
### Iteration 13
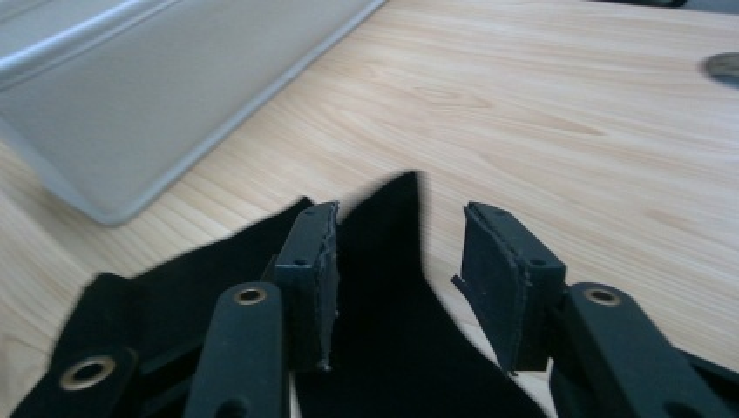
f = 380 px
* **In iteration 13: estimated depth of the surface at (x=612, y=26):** 31.1cm.

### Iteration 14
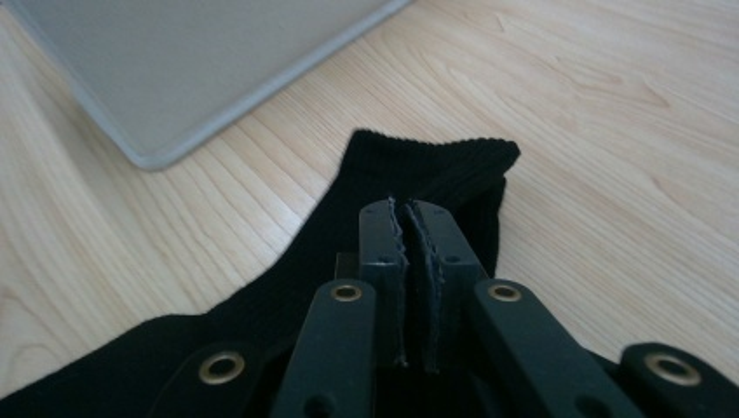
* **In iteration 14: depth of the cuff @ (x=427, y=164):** 17.0cm.
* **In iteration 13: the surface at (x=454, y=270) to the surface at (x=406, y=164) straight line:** 8.0cm.
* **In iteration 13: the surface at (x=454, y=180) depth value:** 22.2cm.
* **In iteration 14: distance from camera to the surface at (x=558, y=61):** 21.1cm.
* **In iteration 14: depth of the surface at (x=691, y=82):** 19.4cm.
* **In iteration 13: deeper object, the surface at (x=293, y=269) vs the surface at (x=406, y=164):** The surface at (x=406, y=164).
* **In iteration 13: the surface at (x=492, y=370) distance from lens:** 13.5cm.
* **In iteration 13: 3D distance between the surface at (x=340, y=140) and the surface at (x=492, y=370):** 17.5cm.
